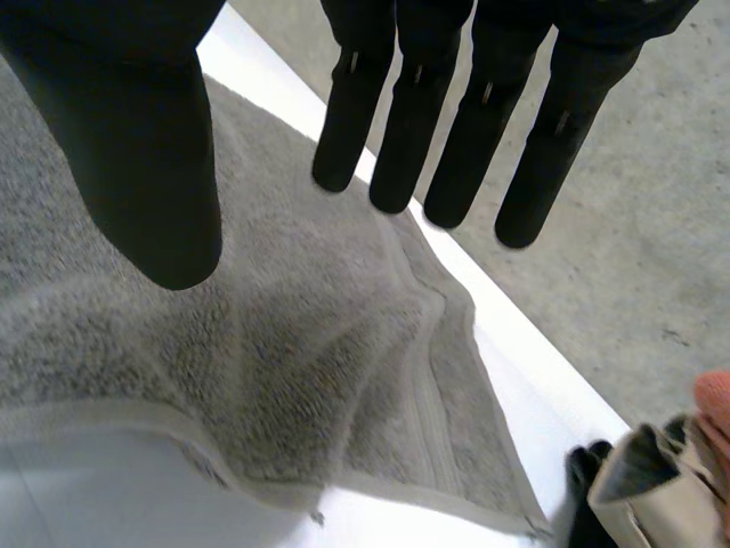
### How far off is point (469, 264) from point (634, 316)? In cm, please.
Approximately 20.0 cm

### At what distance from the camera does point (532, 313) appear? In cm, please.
Approximately 57.4 cm

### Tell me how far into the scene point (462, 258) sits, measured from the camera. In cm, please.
Approximately 59.0 cm

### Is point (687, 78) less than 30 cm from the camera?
No

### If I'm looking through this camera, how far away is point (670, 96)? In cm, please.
Approximately 48.4 cm

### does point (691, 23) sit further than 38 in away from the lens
No

